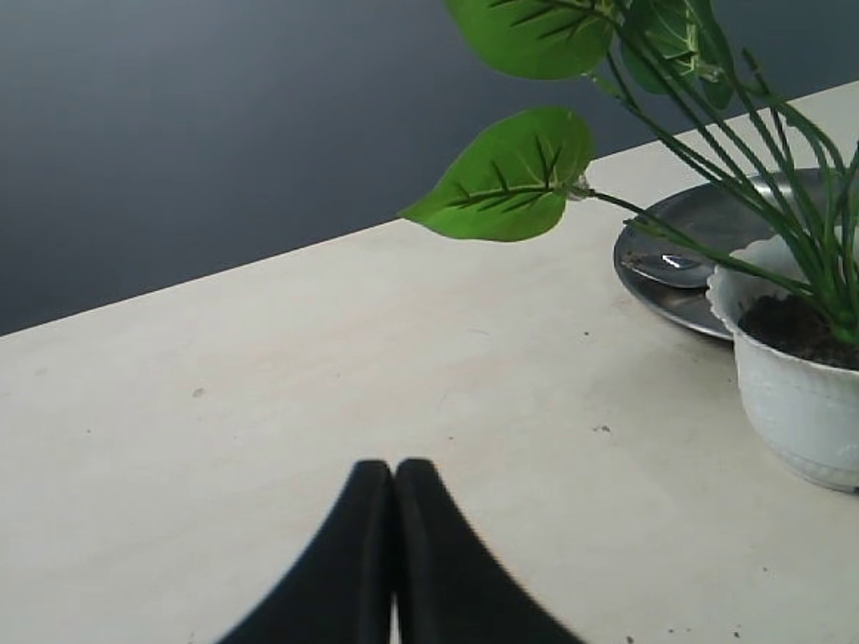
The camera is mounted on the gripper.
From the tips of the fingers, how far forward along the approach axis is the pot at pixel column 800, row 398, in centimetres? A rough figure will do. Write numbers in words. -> Twenty centimetres.
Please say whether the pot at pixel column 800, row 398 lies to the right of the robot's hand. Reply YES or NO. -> YES.
